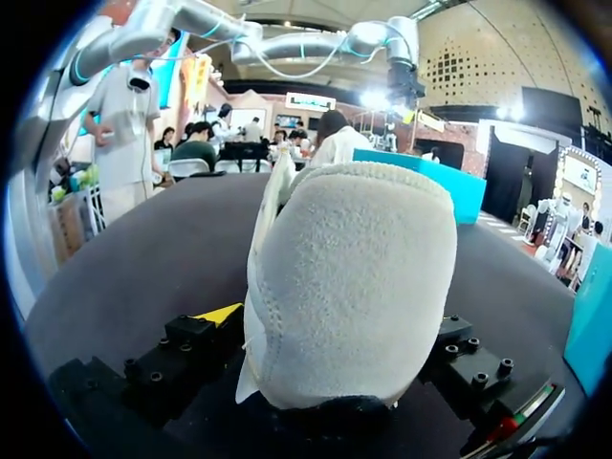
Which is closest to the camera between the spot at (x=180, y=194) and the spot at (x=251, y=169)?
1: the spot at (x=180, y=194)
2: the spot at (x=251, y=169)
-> 1
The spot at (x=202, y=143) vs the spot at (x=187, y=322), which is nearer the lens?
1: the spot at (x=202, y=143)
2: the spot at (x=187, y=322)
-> 2
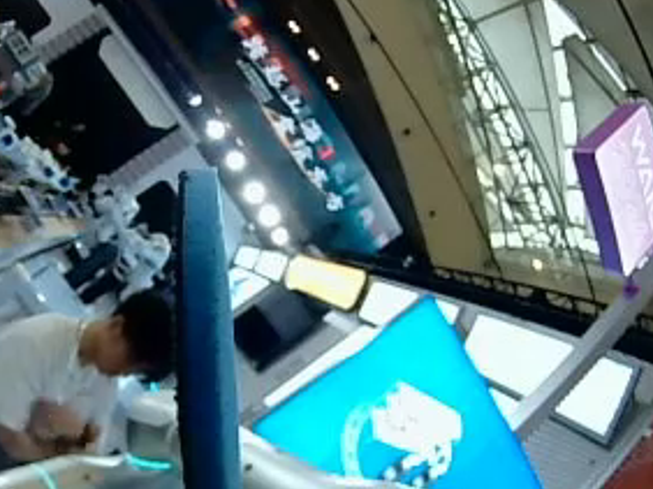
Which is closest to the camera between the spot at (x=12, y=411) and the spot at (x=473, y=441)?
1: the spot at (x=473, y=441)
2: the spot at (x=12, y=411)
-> 2
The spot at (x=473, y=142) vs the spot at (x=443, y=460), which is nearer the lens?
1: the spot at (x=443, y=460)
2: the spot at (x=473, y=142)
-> 1
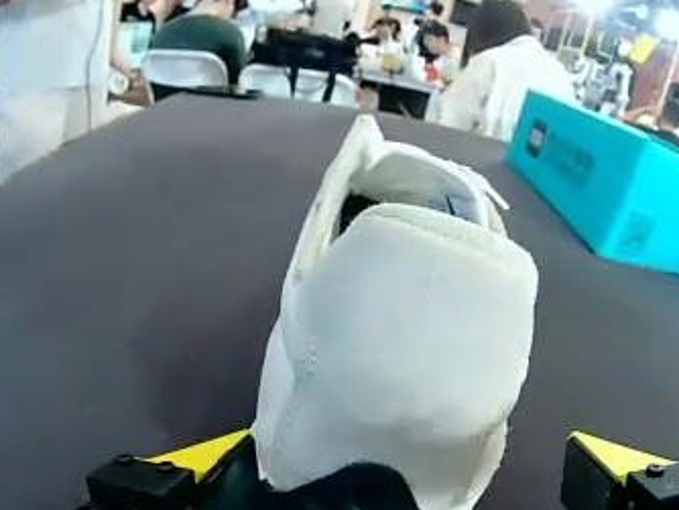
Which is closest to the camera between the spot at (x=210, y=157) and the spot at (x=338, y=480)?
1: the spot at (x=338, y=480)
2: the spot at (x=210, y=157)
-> 1
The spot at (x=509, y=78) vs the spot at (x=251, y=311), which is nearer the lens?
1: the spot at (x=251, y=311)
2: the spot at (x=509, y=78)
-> 1
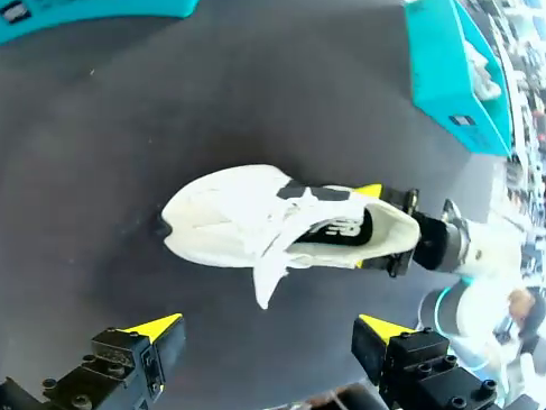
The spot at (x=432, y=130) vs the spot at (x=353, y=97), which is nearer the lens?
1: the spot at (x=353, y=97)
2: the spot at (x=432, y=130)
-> 1
